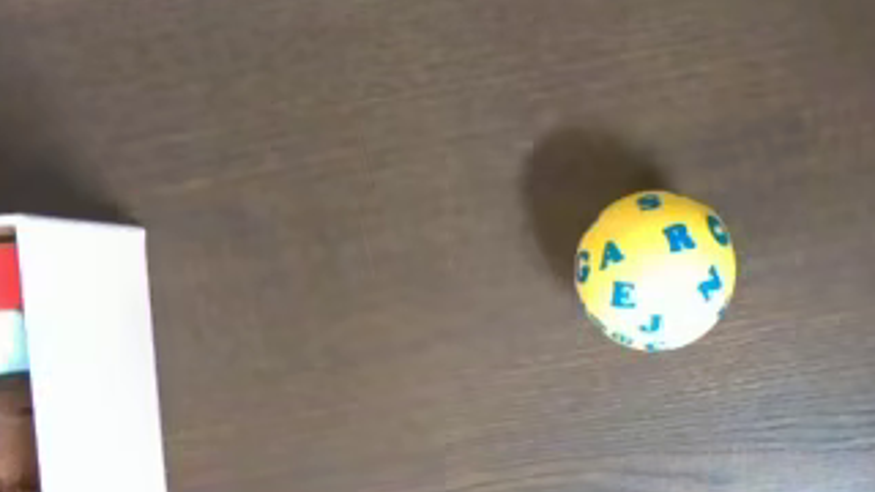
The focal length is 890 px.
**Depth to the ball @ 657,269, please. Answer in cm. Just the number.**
34.2

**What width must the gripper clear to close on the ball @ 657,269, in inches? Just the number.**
2.5

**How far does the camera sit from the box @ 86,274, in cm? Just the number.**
33.8

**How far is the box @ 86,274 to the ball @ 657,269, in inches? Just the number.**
8.6

